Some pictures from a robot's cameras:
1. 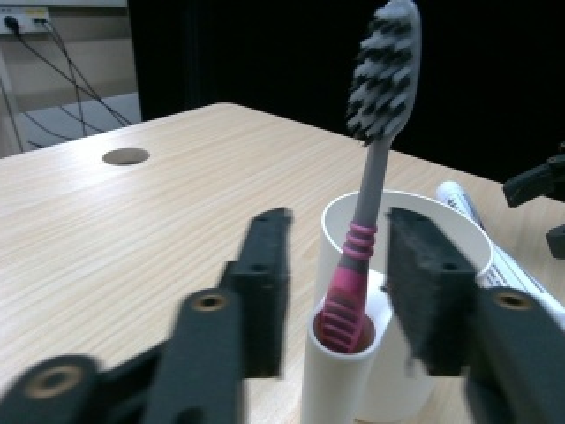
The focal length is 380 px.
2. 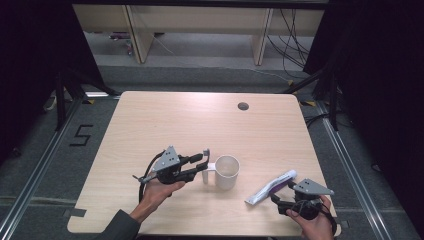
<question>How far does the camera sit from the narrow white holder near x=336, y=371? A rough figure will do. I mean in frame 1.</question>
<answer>11 centimetres</answer>
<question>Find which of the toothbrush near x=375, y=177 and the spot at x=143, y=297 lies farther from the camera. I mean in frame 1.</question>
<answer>The spot at x=143, y=297</answer>
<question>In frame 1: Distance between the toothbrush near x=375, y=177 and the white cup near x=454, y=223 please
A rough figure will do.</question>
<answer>12 centimetres</answer>
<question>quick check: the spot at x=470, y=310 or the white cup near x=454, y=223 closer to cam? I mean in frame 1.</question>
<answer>The spot at x=470, y=310</answer>
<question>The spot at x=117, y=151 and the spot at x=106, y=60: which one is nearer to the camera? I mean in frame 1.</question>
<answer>The spot at x=117, y=151</answer>
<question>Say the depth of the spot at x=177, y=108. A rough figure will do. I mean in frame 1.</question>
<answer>142 centimetres</answer>
